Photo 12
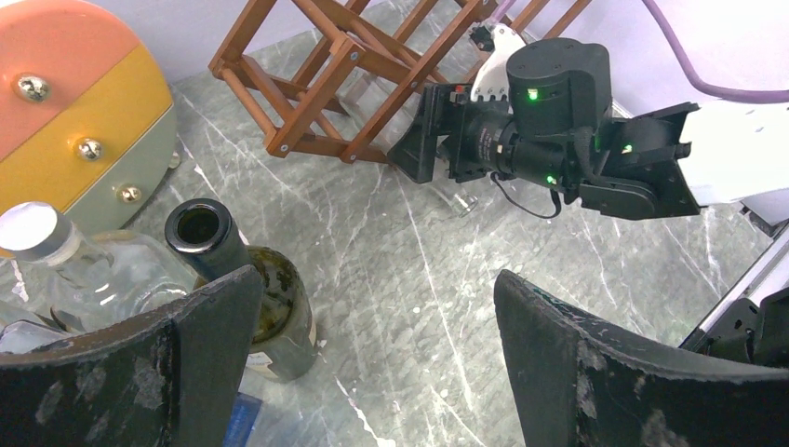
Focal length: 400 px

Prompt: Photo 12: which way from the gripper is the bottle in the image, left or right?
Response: Left.

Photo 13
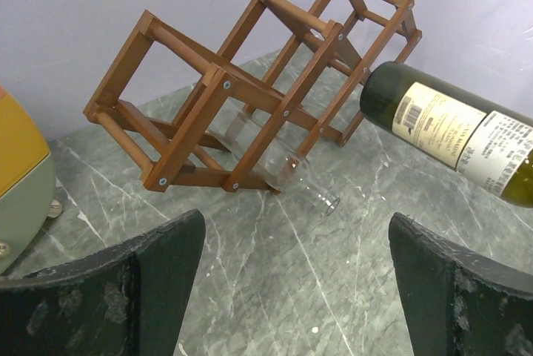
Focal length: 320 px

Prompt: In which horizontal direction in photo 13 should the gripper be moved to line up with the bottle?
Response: Right.

